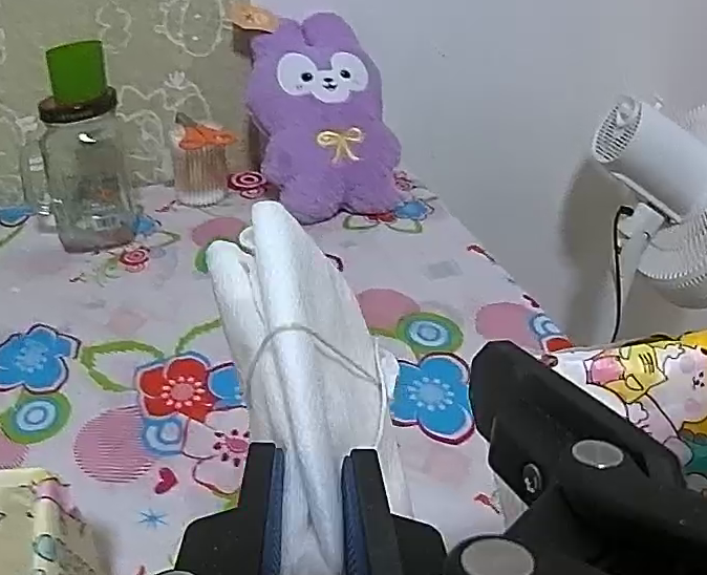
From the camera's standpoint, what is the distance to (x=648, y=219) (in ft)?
2.49

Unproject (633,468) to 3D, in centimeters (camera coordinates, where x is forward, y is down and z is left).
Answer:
(7.9, 2.4, -3.8)

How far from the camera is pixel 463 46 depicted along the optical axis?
2.411 feet

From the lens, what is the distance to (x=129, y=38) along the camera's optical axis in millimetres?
610

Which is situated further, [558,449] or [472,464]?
[472,464]

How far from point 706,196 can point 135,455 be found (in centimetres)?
70.0

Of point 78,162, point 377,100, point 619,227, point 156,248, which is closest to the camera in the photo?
point 78,162

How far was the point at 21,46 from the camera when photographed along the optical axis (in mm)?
572

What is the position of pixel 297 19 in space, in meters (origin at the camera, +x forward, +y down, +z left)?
(0.659, -0.292, 0.057)

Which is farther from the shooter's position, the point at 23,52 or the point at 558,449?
the point at 23,52

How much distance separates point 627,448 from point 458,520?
270mm

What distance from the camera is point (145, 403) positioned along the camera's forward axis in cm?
40.3

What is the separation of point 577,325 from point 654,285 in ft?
0.94

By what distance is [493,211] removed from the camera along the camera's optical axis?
34.47 inches

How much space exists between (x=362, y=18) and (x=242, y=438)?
1.641ft

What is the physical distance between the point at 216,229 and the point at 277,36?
0.21 meters

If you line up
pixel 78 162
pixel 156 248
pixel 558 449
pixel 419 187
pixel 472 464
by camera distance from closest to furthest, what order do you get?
1. pixel 558 449
2. pixel 472 464
3. pixel 78 162
4. pixel 156 248
5. pixel 419 187

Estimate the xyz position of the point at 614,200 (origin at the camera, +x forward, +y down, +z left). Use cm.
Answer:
(94.0, -13.4, -40.5)

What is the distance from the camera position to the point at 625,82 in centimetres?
83.5

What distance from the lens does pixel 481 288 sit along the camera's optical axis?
529 mm

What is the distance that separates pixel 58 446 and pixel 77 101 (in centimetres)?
30.0

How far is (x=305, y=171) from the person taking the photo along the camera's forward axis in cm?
59.8

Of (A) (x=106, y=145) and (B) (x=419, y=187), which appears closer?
(A) (x=106, y=145)
